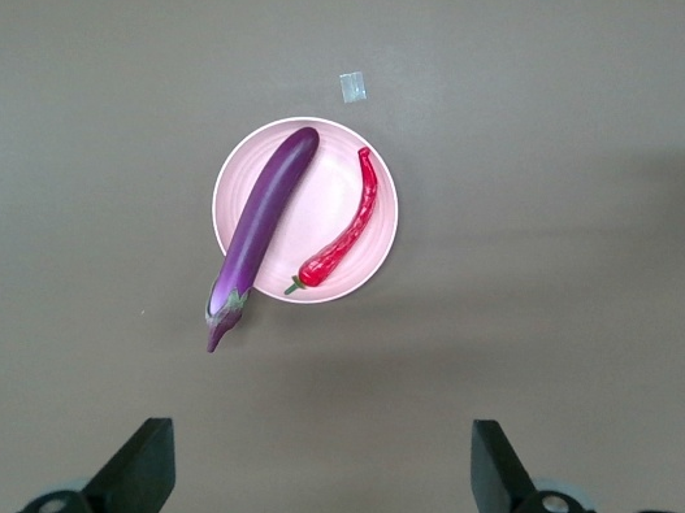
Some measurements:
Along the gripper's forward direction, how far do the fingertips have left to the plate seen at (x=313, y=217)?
Moving straight along its axis, the tool tip reaches the level of the plate seen at (x=313, y=217) after 0.394 meters.
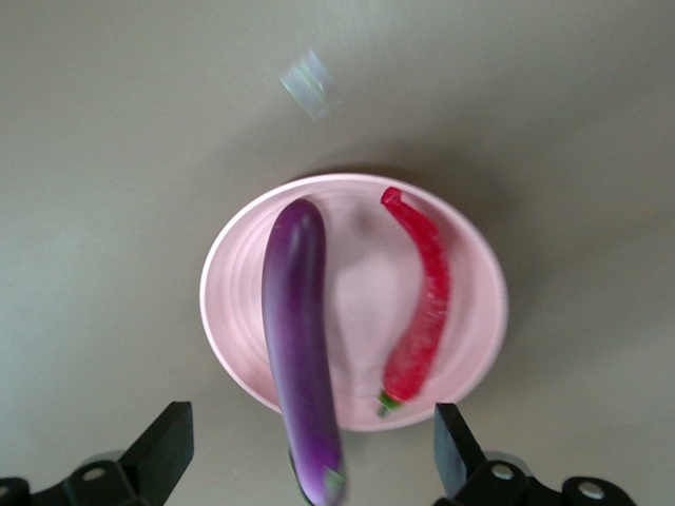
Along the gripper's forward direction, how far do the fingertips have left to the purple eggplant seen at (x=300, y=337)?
Moving straight along its axis, the tool tip reaches the level of the purple eggplant seen at (x=300, y=337) after 0.093 meters.
